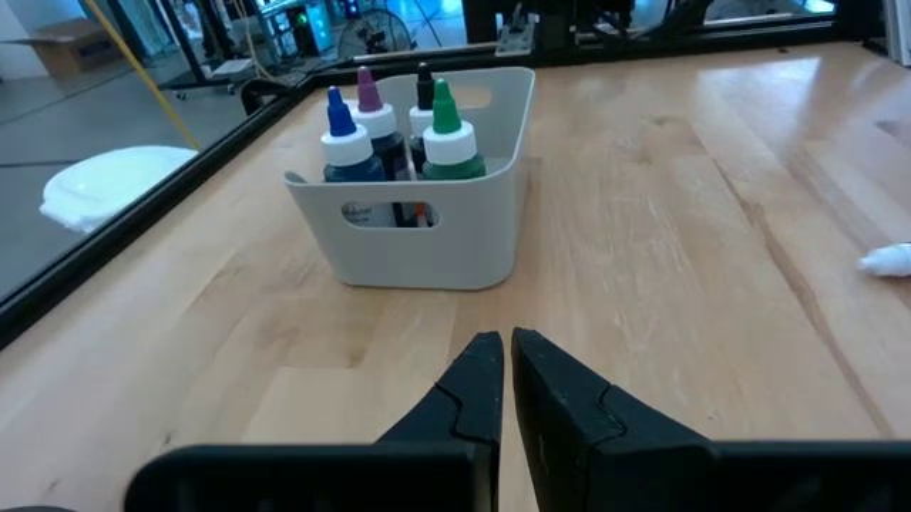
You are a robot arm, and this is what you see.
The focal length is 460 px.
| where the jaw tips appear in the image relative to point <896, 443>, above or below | above |
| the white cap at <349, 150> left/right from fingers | 7.1 cm left |
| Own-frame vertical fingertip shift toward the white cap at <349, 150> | up |
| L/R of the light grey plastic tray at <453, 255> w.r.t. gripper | left |
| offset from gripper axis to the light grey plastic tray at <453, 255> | 1.4 cm left, 3.3 cm down |
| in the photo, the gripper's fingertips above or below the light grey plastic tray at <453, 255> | below |
